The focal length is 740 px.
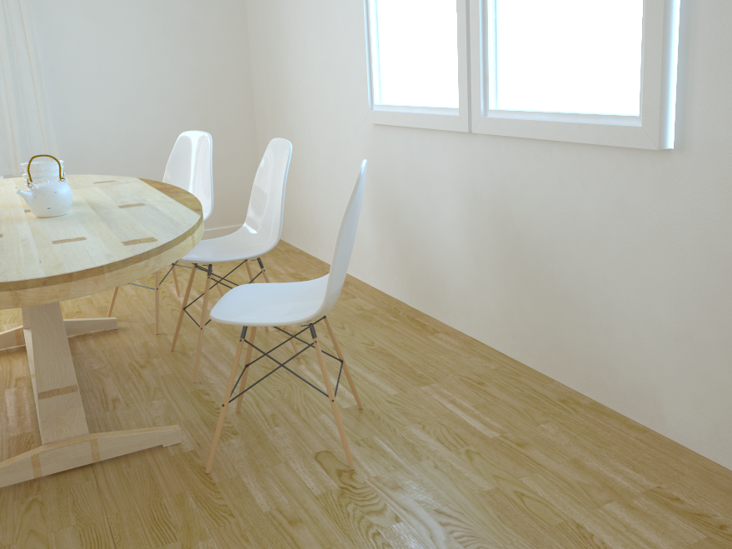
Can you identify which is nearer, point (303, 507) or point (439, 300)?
point (303, 507)

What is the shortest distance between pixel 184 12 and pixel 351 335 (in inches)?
114

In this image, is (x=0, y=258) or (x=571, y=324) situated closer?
(x=0, y=258)

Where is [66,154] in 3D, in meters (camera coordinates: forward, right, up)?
(4.86, -1.97, 0.79)

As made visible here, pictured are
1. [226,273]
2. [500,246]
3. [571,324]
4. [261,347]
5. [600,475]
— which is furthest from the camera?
[226,273]

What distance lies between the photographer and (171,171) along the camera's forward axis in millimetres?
3851

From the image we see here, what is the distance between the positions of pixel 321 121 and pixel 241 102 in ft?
4.06

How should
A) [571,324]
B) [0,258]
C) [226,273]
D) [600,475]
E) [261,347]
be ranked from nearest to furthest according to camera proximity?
[0,258]
[600,475]
[571,324]
[261,347]
[226,273]

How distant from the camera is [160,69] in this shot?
16.4 feet

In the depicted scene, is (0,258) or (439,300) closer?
(0,258)

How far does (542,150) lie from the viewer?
102 inches

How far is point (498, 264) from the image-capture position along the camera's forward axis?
296 cm

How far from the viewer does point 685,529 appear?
6.16ft

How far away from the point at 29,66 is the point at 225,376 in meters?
2.81

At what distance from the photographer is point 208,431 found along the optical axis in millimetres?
2526

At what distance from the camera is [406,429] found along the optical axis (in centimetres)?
246

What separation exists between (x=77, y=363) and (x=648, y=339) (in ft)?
7.56

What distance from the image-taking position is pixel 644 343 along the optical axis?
7.63ft

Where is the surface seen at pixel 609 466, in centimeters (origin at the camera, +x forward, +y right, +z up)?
(218, 71, -56)

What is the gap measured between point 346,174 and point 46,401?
225 cm

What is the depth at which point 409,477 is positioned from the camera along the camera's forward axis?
7.15 ft

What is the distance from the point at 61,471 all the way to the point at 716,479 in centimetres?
193

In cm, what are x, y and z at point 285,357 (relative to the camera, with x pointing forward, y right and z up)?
(313, -34, -35)
